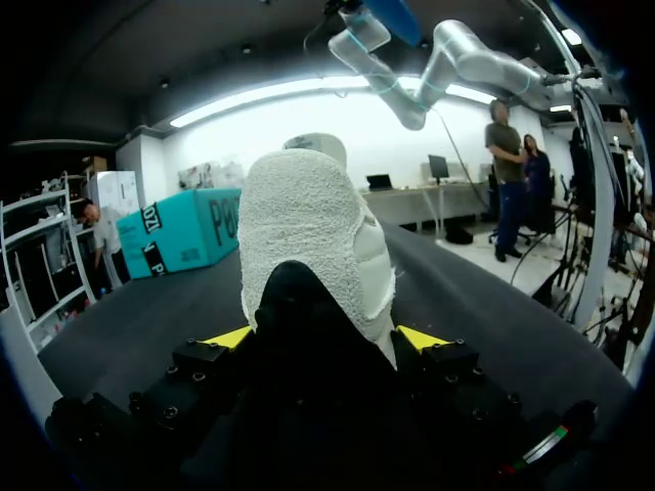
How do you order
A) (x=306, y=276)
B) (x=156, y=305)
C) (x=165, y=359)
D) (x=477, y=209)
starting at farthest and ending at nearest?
(x=477, y=209), (x=156, y=305), (x=165, y=359), (x=306, y=276)

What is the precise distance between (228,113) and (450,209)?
4.171 meters

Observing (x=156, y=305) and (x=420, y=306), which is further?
(x=156, y=305)

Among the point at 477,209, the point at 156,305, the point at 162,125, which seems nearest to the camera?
the point at 156,305

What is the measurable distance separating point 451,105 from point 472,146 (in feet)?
2.884

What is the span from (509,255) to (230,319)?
2.774 meters

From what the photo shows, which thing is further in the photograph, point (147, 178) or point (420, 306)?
point (147, 178)

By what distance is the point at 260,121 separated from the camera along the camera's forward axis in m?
2.820

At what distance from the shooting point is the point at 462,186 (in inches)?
104.97

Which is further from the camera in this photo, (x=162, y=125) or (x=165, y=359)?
(x=162, y=125)

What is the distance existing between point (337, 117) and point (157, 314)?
3.447m

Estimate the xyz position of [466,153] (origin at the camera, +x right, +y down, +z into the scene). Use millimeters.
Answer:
(2601, -1811, 3131)

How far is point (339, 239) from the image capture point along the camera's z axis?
0.078 metres

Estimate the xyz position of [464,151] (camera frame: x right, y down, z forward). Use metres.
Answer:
(2.547, -1.837, 3.117)

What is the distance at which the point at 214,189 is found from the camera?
0.428 m

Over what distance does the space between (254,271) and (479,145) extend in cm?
474.6

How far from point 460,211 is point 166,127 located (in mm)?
5485

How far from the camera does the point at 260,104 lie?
2.751 m

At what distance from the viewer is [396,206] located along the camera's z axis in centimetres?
334.5

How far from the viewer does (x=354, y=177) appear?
3.116 meters

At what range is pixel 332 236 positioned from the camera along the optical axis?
0.077 metres

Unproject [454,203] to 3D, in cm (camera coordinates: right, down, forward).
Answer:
(231.6, -86.5, 336.0)

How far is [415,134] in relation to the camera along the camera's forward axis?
9.826ft
